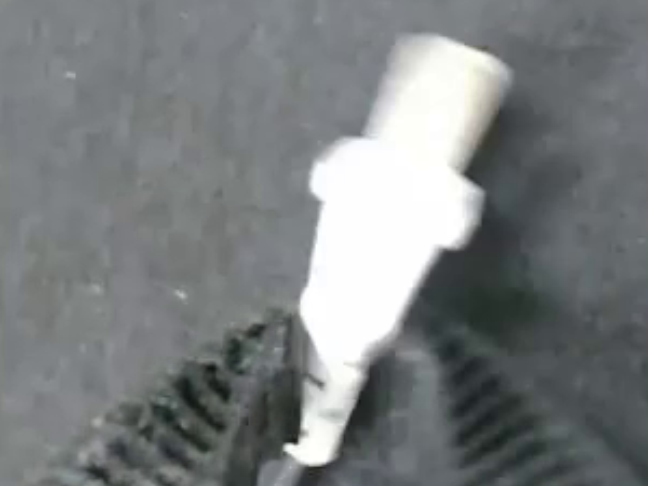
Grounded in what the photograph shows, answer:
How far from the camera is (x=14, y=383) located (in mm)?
149

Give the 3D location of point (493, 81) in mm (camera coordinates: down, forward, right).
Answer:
(-19, 113, 20)

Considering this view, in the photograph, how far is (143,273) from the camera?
14.1 centimetres

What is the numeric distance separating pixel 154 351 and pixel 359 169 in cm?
4.7

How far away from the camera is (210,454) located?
103 millimetres

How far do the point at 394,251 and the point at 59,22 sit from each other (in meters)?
0.07

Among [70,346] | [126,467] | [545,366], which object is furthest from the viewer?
[70,346]

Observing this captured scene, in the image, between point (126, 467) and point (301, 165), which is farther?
point (301, 165)

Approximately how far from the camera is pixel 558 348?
122 millimetres

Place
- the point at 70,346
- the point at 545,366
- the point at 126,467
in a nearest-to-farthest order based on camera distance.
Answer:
the point at 126,467 → the point at 545,366 → the point at 70,346

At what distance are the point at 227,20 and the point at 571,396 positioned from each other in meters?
0.07

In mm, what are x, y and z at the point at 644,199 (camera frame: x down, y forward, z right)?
(-5, 118, 39)

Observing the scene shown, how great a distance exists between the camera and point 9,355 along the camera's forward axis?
0.490 feet

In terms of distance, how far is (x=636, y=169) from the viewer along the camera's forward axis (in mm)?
118

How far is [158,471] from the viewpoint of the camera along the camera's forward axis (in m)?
0.10

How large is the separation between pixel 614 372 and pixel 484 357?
0.02 metres

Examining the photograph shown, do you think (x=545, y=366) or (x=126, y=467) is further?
(x=545, y=366)

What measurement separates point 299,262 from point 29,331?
1.72 inches

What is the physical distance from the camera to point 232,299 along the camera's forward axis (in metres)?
0.14

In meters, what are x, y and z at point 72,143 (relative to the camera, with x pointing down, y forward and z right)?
(-0.015, 0.145, -0.037)

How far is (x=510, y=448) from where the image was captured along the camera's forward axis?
101mm

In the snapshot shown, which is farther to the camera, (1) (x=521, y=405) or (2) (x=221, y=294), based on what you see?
(2) (x=221, y=294)

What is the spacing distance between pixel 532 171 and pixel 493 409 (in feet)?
0.11
